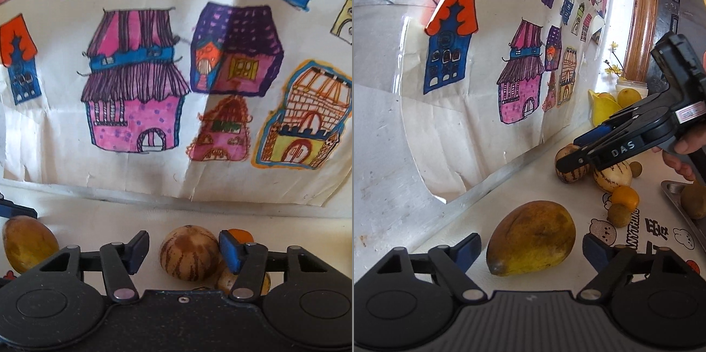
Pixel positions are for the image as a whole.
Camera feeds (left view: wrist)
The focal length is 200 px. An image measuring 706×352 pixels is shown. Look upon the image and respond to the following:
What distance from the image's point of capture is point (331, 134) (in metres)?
0.137

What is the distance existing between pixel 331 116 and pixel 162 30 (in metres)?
0.143

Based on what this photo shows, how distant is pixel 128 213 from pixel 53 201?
9.4 centimetres

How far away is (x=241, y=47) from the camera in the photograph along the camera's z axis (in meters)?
0.100

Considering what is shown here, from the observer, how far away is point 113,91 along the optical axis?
127 millimetres

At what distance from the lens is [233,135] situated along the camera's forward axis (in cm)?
14.5

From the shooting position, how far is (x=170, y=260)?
0.131 metres

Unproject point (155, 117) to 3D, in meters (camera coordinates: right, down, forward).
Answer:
(-0.015, -0.041, 0.139)

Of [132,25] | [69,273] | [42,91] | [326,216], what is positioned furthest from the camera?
[326,216]

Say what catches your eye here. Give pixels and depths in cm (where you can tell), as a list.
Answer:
- mango [28, 246]: 12.2 cm
- round brown-striped fruit [190, 253]

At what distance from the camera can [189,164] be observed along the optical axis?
163 millimetres

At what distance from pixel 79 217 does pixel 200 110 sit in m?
0.161

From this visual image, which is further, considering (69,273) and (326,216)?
(326,216)

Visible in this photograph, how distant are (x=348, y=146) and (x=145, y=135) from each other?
18.9 cm

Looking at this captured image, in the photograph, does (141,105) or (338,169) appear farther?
(338,169)

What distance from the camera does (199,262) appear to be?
0.419 feet

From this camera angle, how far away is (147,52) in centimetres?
10.8

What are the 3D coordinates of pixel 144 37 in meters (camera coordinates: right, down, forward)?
(-0.019, -0.084, 0.100)
